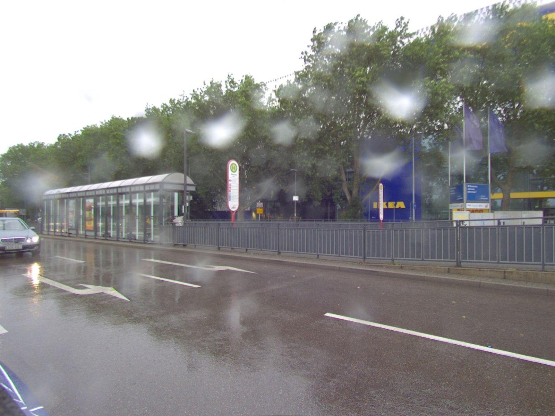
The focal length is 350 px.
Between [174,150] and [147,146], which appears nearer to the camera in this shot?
[174,150]

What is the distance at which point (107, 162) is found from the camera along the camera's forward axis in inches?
2090

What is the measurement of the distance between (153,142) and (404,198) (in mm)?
40114

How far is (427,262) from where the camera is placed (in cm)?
770

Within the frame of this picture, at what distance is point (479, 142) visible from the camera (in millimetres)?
28435

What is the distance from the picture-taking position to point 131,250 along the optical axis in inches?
578

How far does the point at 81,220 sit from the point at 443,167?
33551 millimetres

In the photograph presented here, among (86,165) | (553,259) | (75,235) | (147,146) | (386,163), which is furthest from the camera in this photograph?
(86,165)

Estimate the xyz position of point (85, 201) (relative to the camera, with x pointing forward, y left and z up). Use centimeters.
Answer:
(2031, 1116, 38)

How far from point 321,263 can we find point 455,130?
95.7 ft

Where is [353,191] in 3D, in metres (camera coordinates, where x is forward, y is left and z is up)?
(35.98, -7.95, 1.68)

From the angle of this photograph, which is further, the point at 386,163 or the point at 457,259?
the point at 386,163

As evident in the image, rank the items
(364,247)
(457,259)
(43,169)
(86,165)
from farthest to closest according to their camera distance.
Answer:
1. (43,169)
2. (86,165)
3. (364,247)
4. (457,259)

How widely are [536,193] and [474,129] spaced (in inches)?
961

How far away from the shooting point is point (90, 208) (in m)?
19.8

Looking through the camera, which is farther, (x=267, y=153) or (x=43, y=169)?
(x=43, y=169)

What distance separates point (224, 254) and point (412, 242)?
5.89 metres

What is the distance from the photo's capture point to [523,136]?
33.0 meters

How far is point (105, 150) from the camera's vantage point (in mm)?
57208

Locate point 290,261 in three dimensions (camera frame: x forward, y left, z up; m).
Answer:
(9.28, -0.36, -1.41)

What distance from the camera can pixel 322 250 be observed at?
9.40 metres

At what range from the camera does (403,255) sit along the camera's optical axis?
25.9ft

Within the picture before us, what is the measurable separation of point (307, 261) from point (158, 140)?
34.3 m
